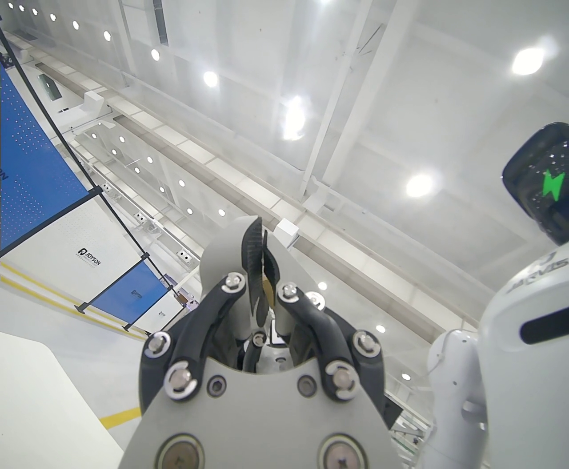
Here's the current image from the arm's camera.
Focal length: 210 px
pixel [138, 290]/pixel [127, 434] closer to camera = pixel [127, 434]
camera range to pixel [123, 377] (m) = 2.3
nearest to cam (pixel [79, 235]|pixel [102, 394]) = pixel [102, 394]
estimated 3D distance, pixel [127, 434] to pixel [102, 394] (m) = 0.4
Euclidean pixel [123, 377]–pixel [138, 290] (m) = 1.5
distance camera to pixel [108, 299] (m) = 3.1
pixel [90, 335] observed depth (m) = 2.4
